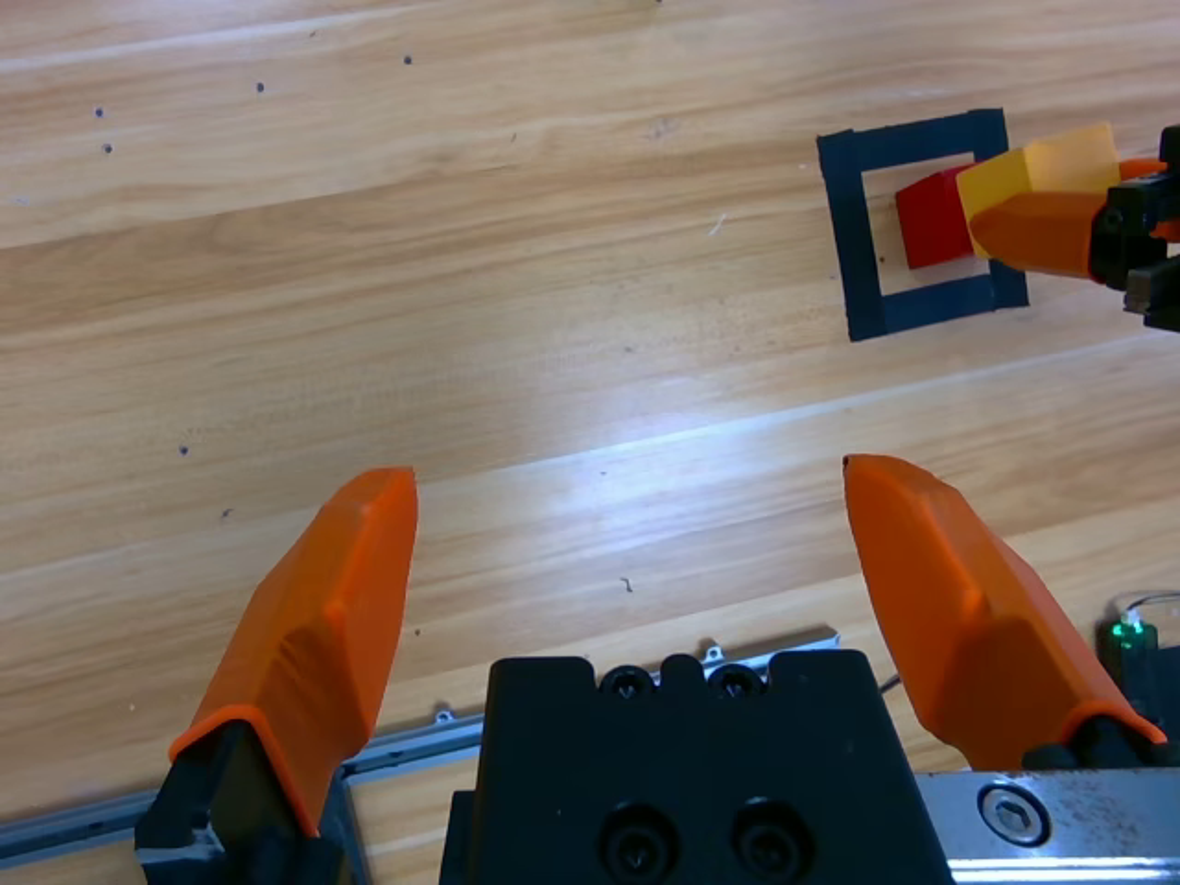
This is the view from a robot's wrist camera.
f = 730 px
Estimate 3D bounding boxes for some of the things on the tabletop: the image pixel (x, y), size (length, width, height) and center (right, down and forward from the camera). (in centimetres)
- red block: [933, 224], [4.0, 1.2, 4.1], [16.4, -10.6, 34.7] cm

